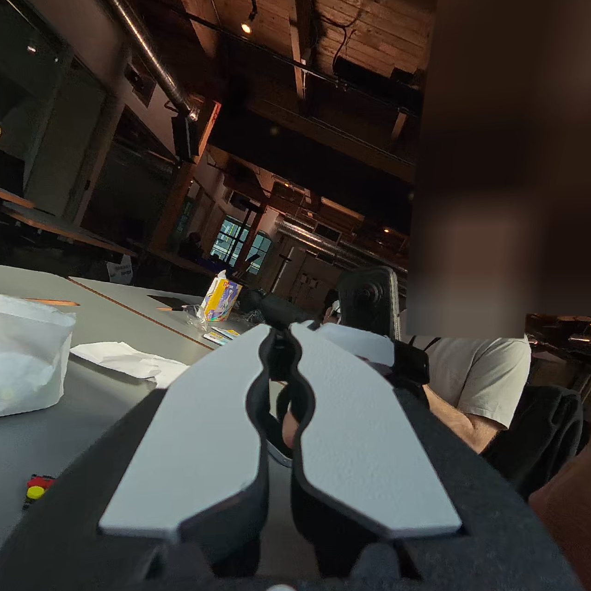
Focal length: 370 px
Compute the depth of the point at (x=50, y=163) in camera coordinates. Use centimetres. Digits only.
502.2
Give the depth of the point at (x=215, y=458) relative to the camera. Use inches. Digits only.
2.8
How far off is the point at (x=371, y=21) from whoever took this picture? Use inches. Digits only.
151.2
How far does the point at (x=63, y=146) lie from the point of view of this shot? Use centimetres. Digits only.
512.0
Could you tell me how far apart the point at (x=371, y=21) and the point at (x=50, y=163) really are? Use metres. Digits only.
4.080
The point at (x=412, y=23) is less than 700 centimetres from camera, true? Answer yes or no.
Yes.
